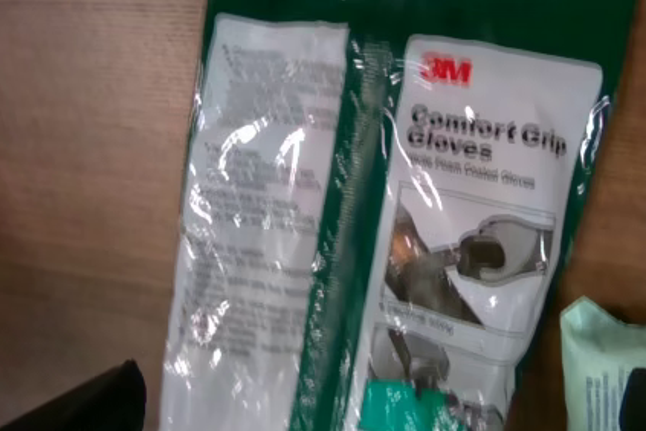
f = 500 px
For the TCP to aim directly at the green-and-silver plastic package at 413,55, the required in-plane correction is 0.9 centimetres right and 5.0 centimetres up.
The along-axis distance from the fingertips to the green-and-silver plastic package at 413,55 works out to 9.8 centimetres.
